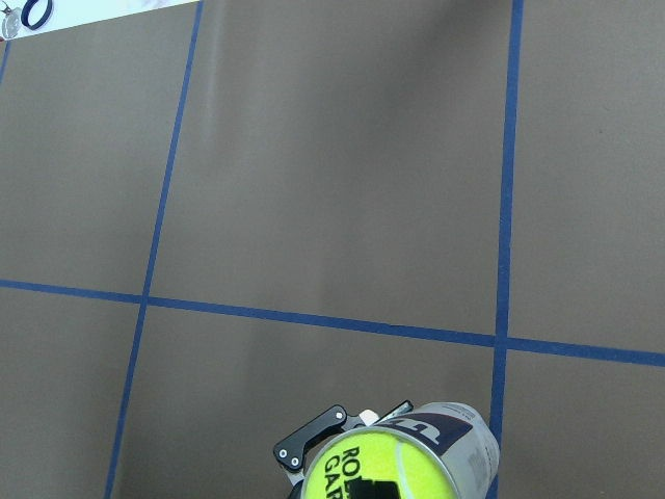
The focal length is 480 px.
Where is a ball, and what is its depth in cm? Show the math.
Location: (366, 463)
Edge pixels: (312, 464), (440, 464)
Size in pixels = 440 - 312 = 128 px
Real size ≈ 5.6 cm
Depth = focal length · real size / size in pixels = 480 · 5.6 / 128 = 21.0 cm
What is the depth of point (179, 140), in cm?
60.0
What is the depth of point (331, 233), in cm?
49.1
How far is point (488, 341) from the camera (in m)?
0.411
